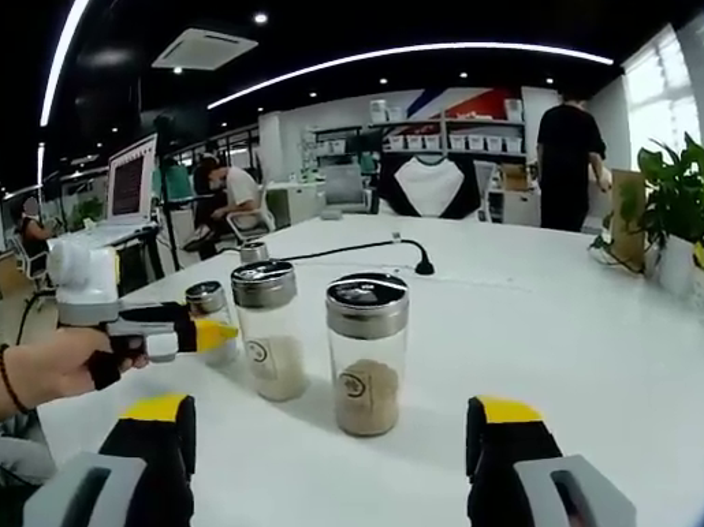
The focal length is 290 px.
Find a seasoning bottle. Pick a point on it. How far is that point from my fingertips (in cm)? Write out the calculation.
Where the fingertips would meet: pixel (354, 388), depth ≈ 12.8 cm
Seasoning bottle: pixel (368, 305), depth ≈ 16.1 cm
Ahead = object depth - fingertip depth = 16.1 - 12.8 = 3.3 cm
Right of the fingertips ≈ 1.0 cm
Down from the fingertips ≈ -3.6 cm
Straight-line distance = √(ahead² + right² + down²) = √(3.3² + 1.0² + (-3.6)²) = 5.0 cm
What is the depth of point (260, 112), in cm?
558.6
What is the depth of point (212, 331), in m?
0.258
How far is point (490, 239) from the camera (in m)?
0.715
